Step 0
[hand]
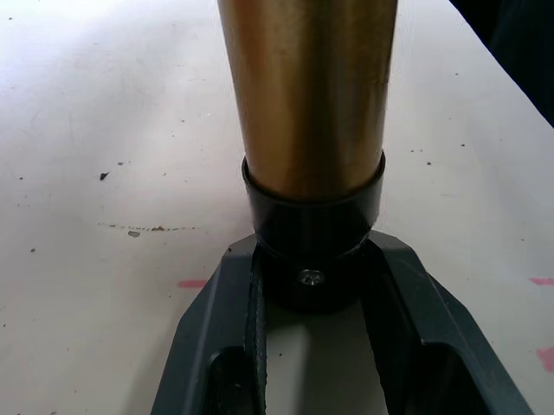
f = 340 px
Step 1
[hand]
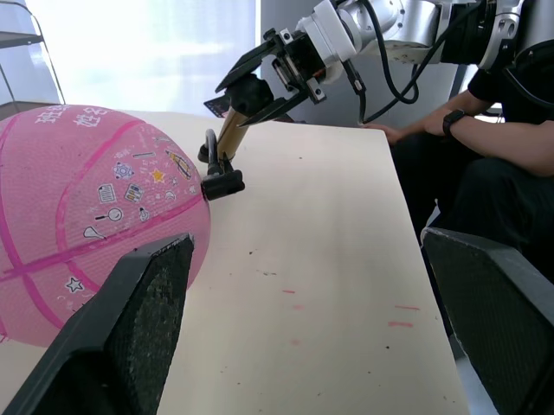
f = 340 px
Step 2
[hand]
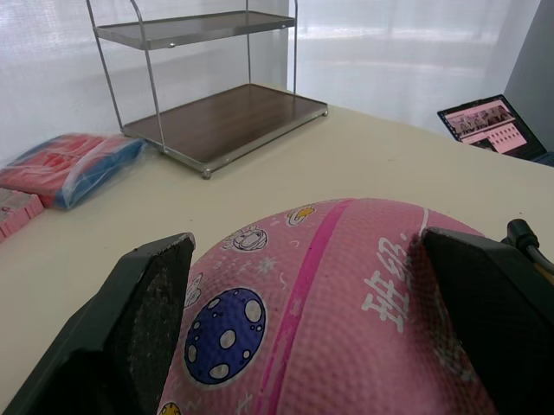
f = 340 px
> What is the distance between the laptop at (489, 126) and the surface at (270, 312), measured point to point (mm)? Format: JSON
{"answer_mm": 1008}
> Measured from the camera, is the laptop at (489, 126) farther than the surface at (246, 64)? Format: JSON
{"answer": true}
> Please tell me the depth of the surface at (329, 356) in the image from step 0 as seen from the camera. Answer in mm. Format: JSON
{"answer_mm": 83}
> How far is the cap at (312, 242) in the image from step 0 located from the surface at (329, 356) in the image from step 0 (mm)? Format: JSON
{"answer_mm": 33}
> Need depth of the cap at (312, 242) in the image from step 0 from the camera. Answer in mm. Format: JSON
{"answer_mm": 69}
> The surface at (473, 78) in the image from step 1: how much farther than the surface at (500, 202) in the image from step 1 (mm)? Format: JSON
{"answer_mm": 284}
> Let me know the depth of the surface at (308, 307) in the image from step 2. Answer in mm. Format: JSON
{"answer_mm": 79}
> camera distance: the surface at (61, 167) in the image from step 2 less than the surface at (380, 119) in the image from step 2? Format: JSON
{"answer": true}
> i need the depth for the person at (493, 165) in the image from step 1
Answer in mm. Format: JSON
{"answer_mm": 699}
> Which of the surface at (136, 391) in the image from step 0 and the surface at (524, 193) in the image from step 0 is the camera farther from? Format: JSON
{"answer": "surface at (524, 193) in the image from step 0"}
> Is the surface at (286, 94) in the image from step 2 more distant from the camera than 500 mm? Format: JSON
{"answer": true}
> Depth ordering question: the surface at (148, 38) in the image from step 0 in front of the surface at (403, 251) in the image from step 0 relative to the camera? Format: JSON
{"answer": false}
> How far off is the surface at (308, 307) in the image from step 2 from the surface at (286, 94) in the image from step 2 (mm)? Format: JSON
{"answer_mm": 672}
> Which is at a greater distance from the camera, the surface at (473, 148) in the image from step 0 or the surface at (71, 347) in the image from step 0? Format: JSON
{"answer": "surface at (473, 148) in the image from step 0"}
